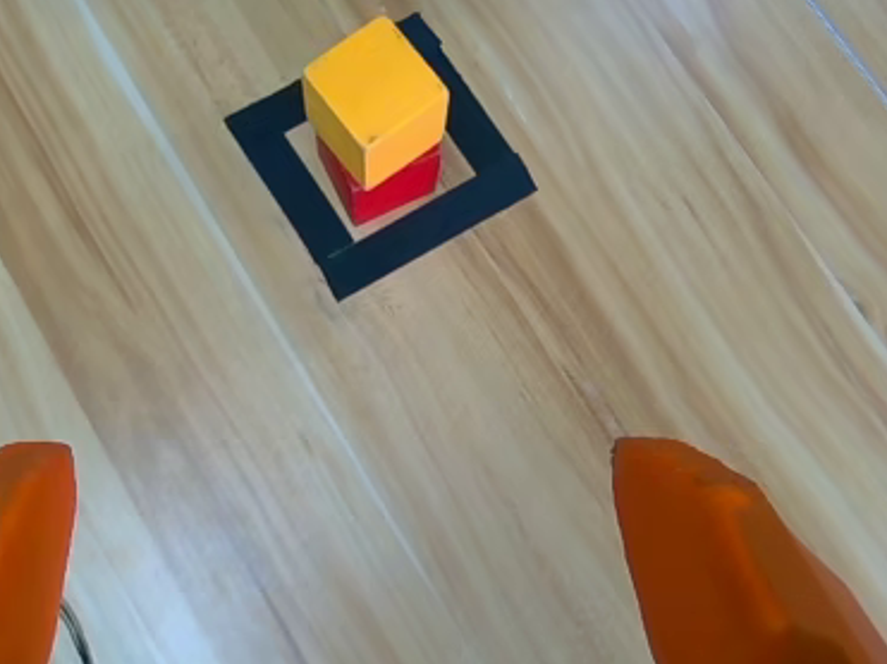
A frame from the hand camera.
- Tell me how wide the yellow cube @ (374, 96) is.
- ~1.9 in
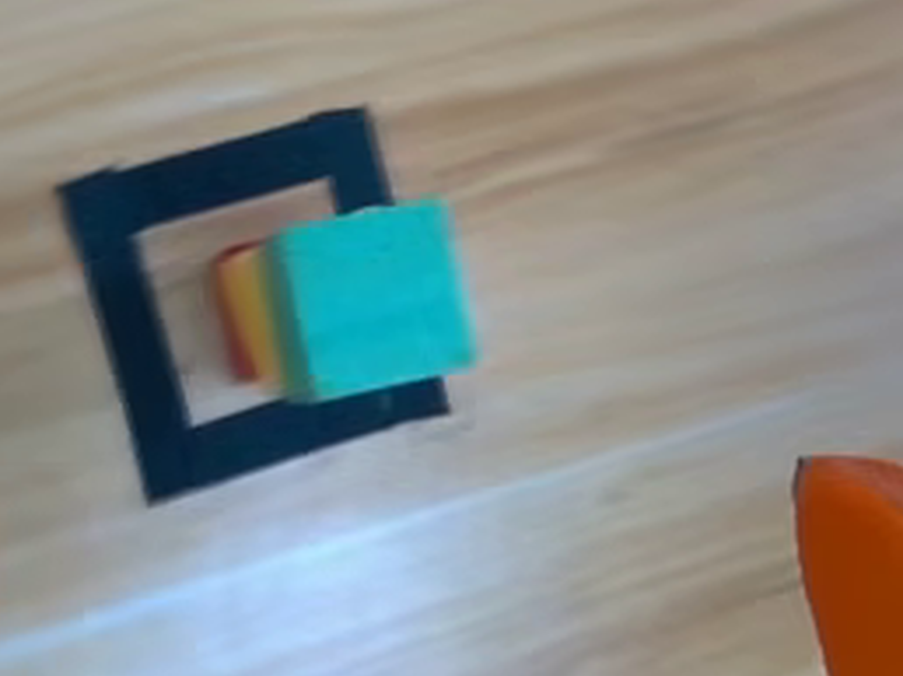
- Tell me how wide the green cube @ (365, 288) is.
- ~1.8 in
